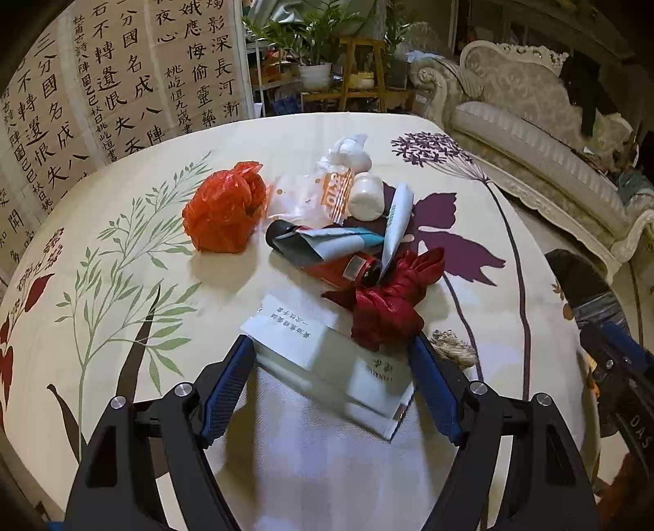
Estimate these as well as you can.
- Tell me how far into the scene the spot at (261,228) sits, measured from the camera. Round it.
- 17 centimetres
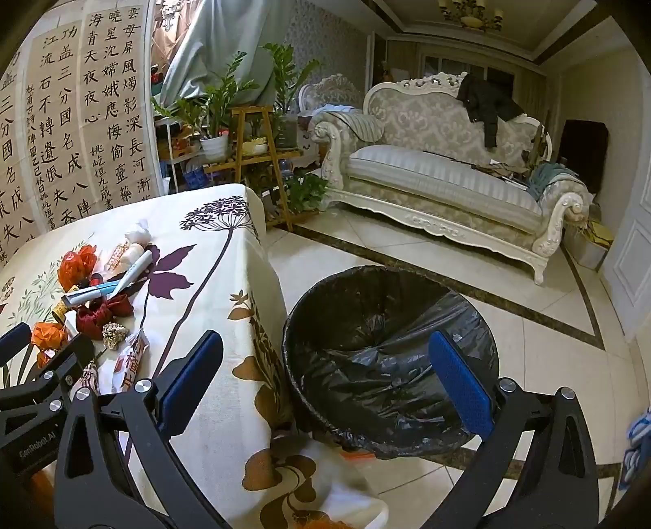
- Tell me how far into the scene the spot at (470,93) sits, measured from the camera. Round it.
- 136 centimetres
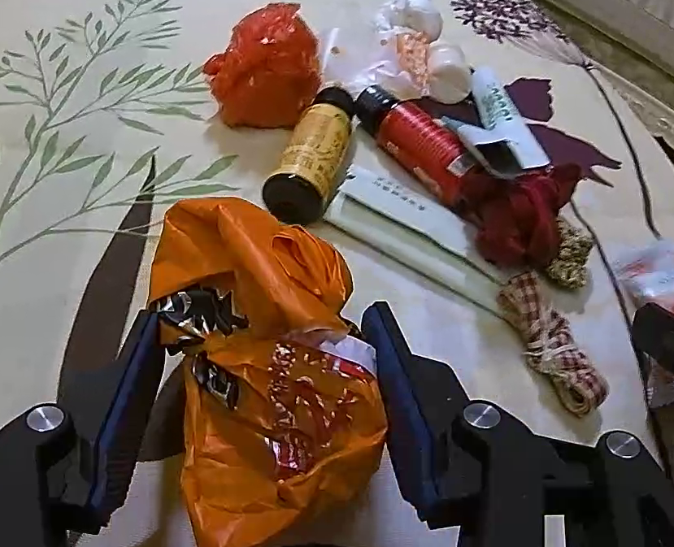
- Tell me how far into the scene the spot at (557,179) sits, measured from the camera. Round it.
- 19 centimetres
